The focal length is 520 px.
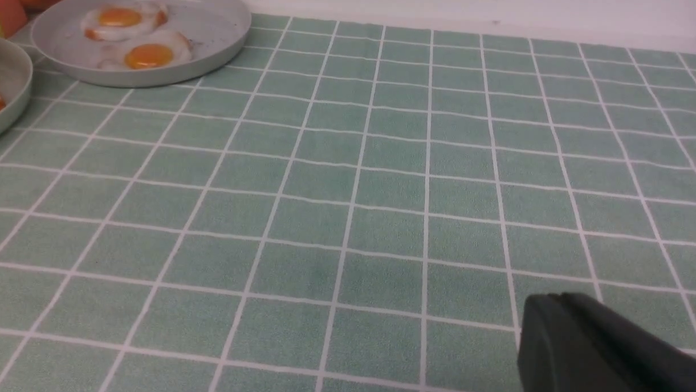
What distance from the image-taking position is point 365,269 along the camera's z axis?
0.293 m

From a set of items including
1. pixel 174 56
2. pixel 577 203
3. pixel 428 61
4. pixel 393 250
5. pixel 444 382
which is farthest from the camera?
pixel 428 61

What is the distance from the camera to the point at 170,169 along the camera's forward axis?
0.352 metres

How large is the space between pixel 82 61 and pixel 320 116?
0.212 m

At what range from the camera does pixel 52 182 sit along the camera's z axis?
33.9 cm

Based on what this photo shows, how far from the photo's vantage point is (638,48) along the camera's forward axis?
51.5 cm

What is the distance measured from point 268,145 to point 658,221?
26.5 centimetres

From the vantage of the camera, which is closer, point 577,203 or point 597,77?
point 577,203

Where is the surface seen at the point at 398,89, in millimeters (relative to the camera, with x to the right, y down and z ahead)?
(43, -91, 443)

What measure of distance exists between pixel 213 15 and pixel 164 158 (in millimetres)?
225

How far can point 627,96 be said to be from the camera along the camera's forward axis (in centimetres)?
44.5

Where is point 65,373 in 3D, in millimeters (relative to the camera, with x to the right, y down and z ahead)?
(-131, 82, 240)

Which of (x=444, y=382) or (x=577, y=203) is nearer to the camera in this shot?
(x=444, y=382)

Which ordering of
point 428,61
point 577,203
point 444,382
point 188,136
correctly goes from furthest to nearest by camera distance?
1. point 428,61
2. point 188,136
3. point 577,203
4. point 444,382

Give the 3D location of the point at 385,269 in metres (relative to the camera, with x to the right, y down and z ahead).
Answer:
(0.021, 0.042, 0.294)

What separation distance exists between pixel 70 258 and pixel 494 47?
40.8 centimetres

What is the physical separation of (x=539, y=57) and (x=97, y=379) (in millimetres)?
446

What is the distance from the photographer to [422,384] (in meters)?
0.242

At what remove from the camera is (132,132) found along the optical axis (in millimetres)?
383

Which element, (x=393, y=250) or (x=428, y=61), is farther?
(x=428, y=61)

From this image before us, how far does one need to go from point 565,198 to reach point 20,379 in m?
0.325

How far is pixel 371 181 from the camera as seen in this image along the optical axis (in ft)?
1.152

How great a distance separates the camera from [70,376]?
9.41 inches
